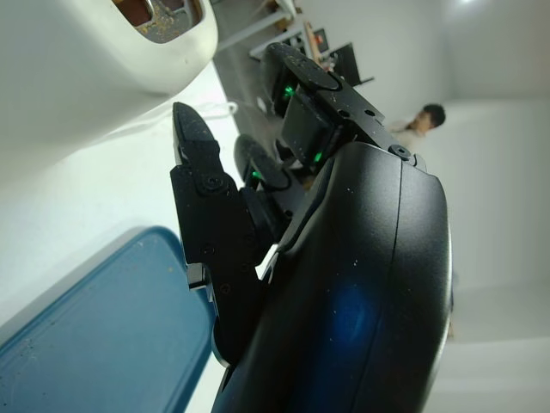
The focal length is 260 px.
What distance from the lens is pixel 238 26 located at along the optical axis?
8.207 feet

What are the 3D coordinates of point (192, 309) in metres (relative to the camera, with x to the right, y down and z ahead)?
(-0.080, 0.118, 0.284)

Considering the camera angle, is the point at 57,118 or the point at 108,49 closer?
the point at 108,49

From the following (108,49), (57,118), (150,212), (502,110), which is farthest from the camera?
(502,110)

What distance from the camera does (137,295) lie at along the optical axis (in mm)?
232

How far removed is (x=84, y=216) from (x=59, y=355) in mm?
102

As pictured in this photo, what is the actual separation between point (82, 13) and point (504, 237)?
3.928 m

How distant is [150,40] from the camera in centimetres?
9.4

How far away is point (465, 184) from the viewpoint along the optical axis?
2817mm

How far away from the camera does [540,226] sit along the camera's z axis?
106.89 inches

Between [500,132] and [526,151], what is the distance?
314mm

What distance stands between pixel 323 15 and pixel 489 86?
1.959m

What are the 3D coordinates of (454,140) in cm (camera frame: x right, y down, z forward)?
(205.6, -66.9, 279.8)

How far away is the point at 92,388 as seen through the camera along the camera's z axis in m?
0.181

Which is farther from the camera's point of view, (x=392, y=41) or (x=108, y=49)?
(x=392, y=41)

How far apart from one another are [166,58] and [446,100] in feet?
12.363

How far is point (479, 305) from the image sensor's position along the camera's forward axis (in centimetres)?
305.6

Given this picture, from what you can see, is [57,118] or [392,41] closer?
[57,118]

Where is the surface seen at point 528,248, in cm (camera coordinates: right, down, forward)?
(295.7, 52.0, 283.3)

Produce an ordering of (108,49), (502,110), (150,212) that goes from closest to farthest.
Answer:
1. (108,49)
2. (150,212)
3. (502,110)

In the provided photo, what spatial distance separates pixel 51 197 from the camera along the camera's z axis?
0.639ft

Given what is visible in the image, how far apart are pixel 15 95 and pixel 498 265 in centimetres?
408.2

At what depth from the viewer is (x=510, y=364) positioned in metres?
2.566
